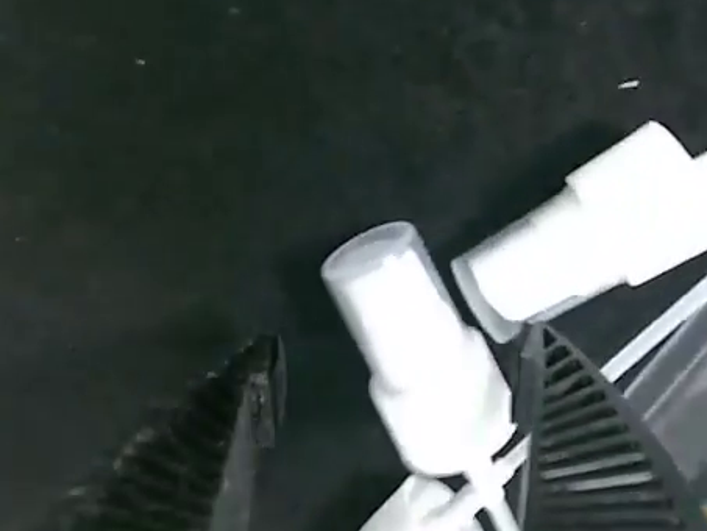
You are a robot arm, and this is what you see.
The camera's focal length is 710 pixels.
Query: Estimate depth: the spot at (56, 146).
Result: 0.110 m
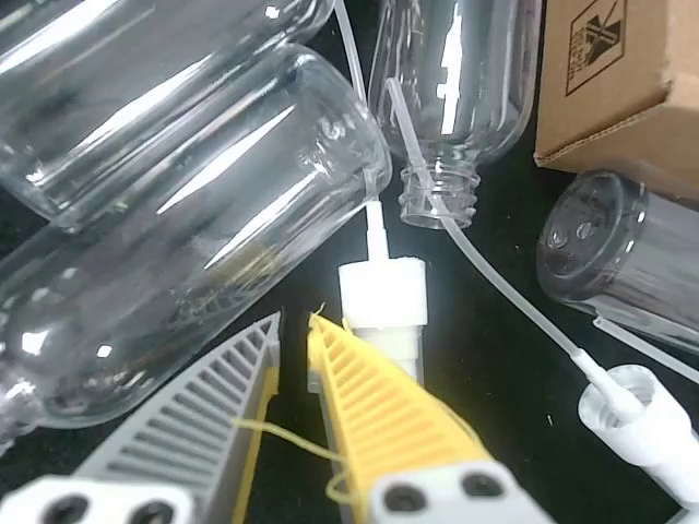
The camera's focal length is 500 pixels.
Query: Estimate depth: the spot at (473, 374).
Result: 0.160 m
